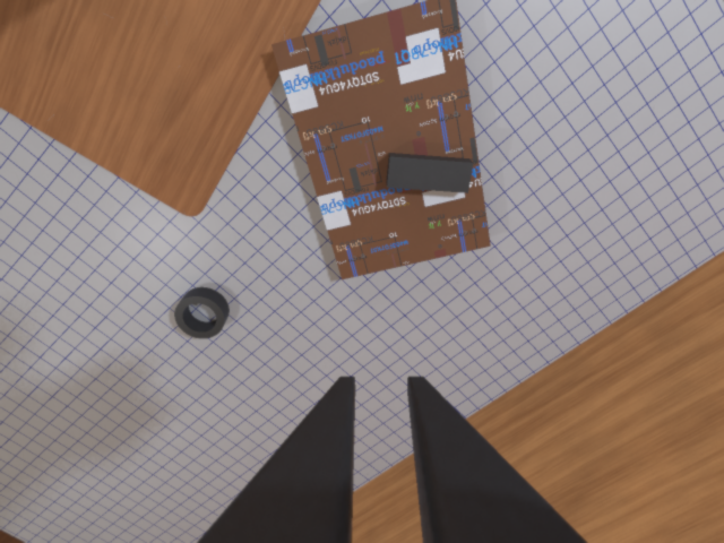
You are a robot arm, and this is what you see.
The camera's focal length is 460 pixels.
Measure the book at <377, 114> to point <46, 248>, straight line. No need to be exact. Use a full sentence.

The book at <377, 114> and point <46, 248> sit about 13 inches from each other.

I'd like the distance from the camera to the book at <377, 114>. No need to be exact. Tell me briefly.

The scene depth at the book at <377, 114> is 14 inches.

Where along the depth axis is point <213, 143>, counting from the camera? No need to be exact. Tell me briefly.

The distance from the camera to point <213, 143> is 15 inches.

Which of the block at <429, 172> and point <46, 248> is the camera farther from? Use a full sentence.

As for the block at <429, 172> and point <46, 248>, the farther away is point <46, 248>.

Give me the range from the camera to point <588, 362>. No need to be exact. Tell me briefly.

The range from the camera to point <588, 362> is 18 inches.

